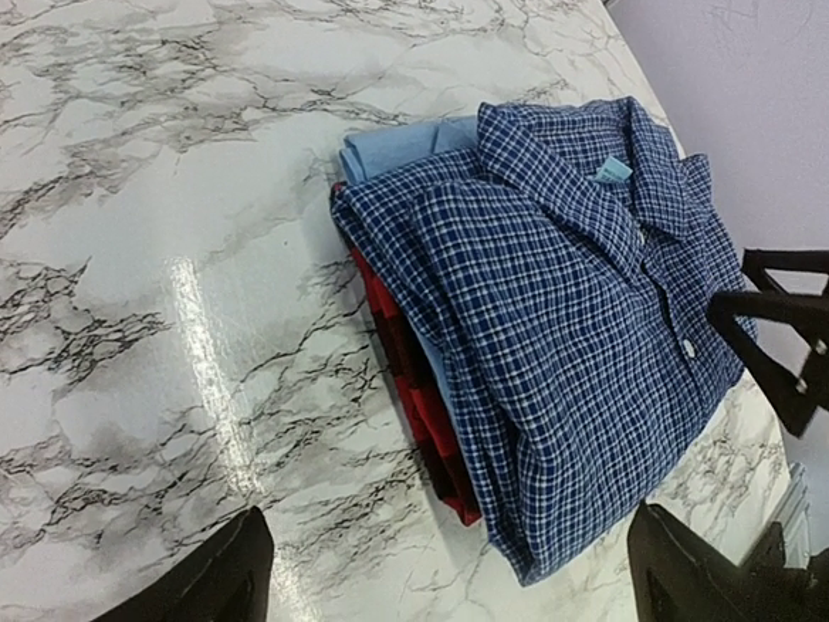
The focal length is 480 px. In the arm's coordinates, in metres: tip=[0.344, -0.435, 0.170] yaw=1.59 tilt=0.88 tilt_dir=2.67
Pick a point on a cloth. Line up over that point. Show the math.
Cloth: pixel (558, 287)
Going straight down, the gripper lands at: (298, 481)
Gap right in the picture ≈ 0.090 m
Gap up in the picture ≈ 0.087 m
Picture right, in the arm's axes = (cos(yaw), sin(yaw)) = (cos(1.59), sin(1.59)) = (-0.019, 1.000)
Picture up, in the arm's axes = (-sin(yaw), cos(yaw)) = (-1.000, -0.019)
Move = gap right × picture right + gap up × picture up = 0.090 × (-0.019, 1.000) + 0.087 × (-1.000, -0.019) = (-0.089, 0.088) m
Target = tip + move = (0.344, -0.435) + (-0.089, 0.088) = (0.255, -0.347) m
Distance to move = √((-0.089)² + 0.088²) = 0.125 m
Lined up to begin with (within 0.02 m)? 0.125 ≥ 0.02, so no
